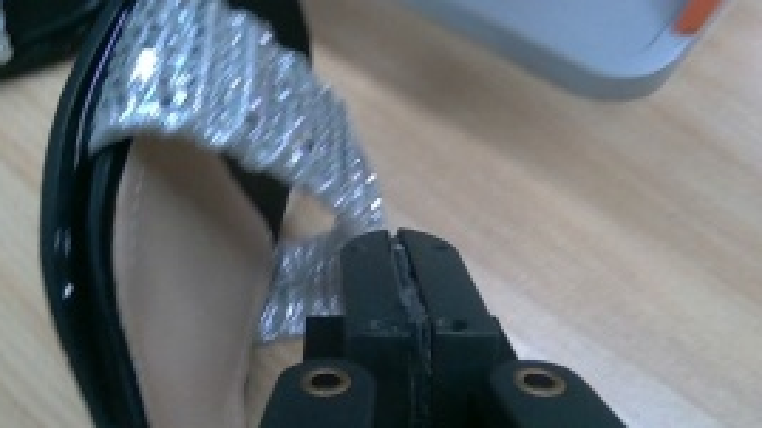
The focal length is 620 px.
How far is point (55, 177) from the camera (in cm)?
10.8
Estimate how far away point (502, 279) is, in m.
0.185
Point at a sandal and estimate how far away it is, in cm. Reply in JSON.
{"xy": [202, 126], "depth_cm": 10.6}
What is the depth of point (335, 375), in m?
0.073
